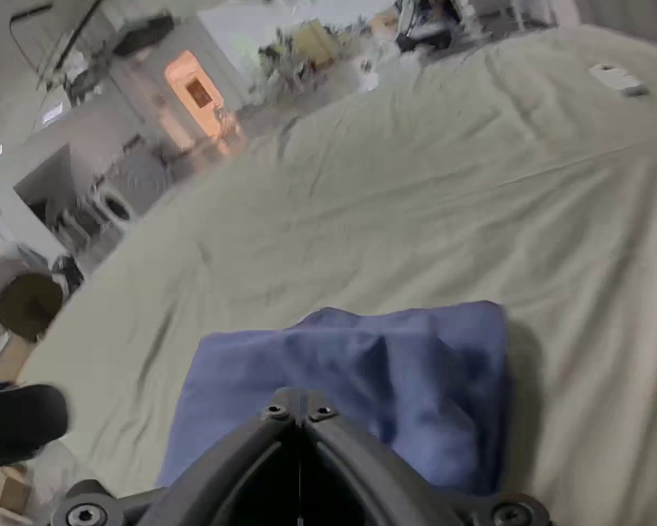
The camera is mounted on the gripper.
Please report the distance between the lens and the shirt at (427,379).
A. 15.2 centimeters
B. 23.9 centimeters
A

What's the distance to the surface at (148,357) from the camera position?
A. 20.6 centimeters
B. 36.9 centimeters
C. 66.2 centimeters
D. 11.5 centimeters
B

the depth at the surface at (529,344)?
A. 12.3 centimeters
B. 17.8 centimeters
B

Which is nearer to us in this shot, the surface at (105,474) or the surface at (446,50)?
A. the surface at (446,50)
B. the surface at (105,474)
B

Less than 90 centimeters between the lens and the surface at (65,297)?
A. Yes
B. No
B

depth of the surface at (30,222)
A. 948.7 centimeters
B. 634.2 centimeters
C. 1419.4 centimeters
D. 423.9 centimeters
D

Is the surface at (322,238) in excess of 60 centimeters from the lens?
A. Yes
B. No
B

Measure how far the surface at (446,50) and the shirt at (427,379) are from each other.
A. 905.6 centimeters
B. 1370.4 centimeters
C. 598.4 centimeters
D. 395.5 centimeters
D

